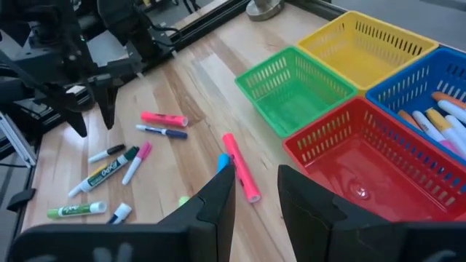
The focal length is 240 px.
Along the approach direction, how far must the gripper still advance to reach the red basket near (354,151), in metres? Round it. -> 0.18m
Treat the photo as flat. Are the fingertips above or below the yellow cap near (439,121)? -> below
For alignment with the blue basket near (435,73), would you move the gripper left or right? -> right
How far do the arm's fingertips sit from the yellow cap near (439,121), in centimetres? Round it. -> 28cm
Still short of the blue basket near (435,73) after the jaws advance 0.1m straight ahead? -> yes
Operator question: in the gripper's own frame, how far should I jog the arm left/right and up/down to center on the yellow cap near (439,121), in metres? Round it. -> right 0.23m; down 0.03m
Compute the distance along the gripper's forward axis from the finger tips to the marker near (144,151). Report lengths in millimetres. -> 295mm
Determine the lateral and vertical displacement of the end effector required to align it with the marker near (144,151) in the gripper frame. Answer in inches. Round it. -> left 7in; down 5in
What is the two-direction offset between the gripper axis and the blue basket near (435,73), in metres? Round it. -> right 0.24m; up 0.02m
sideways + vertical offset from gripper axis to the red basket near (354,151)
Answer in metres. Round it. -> right 0.14m; down 0.07m
